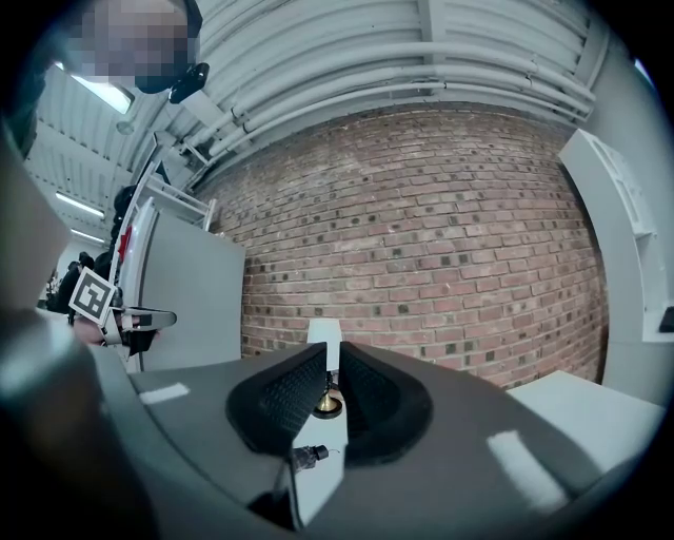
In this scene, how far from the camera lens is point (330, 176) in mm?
840

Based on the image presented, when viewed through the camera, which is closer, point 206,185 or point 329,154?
point 329,154

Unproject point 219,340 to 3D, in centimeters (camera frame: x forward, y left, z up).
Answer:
(60.7, 52.6, -35.1)

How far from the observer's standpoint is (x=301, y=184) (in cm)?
89.8

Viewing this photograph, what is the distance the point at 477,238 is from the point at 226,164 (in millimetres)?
2177

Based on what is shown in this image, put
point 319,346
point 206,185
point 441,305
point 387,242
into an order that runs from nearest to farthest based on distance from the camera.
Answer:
point 319,346 < point 441,305 < point 387,242 < point 206,185

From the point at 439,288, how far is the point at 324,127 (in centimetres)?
129.0

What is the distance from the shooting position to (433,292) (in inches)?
22.05

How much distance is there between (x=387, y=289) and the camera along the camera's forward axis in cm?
62.3

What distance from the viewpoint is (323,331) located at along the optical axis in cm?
53.4

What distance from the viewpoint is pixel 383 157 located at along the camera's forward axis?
75.8cm

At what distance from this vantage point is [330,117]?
99.1cm

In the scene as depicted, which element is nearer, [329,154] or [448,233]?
[448,233]

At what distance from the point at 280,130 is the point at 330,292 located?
146.2 cm

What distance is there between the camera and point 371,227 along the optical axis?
2.294ft

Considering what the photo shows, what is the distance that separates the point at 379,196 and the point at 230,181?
4.420 ft

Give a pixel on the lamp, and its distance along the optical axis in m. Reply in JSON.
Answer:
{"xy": [329, 330], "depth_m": 0.535}

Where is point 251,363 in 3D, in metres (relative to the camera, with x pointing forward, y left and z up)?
(0.069, 0.042, -0.051)
